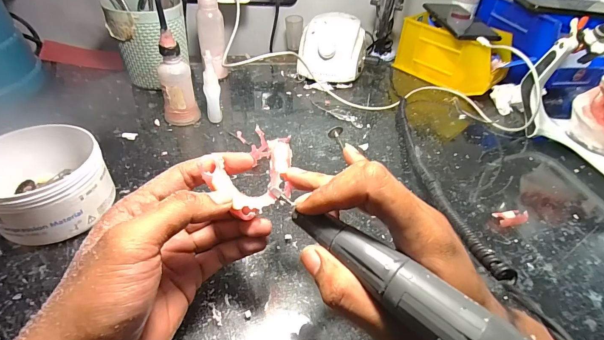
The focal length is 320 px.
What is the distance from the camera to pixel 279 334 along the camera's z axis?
0.24m

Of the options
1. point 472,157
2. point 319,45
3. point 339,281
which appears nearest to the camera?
point 339,281

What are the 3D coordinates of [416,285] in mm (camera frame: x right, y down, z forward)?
(52, 52, 144)

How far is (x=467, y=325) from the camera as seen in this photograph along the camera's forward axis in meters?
0.13

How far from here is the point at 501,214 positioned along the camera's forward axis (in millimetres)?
324

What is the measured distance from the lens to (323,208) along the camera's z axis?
0.569 ft

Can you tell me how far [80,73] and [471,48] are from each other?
593mm

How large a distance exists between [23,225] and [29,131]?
103 millimetres

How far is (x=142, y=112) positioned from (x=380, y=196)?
1.268 feet

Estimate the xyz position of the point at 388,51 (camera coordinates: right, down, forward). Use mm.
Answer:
(167, -228, 619)

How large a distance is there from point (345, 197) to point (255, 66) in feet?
1.50

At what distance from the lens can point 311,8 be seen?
59.1 centimetres

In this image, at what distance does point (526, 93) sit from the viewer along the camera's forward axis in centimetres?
42.9

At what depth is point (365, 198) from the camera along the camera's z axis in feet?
0.52

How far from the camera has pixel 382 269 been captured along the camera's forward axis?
0.500ft

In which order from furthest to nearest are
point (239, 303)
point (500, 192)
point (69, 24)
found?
point (69, 24) → point (500, 192) → point (239, 303)

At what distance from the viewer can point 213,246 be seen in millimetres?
231

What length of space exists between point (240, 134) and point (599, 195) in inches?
17.76

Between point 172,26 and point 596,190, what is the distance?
22.91 inches

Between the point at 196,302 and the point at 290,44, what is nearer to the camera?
the point at 196,302

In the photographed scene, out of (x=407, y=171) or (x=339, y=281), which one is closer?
(x=339, y=281)

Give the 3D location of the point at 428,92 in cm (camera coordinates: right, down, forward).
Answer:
(21.3, -13.1, 53.8)
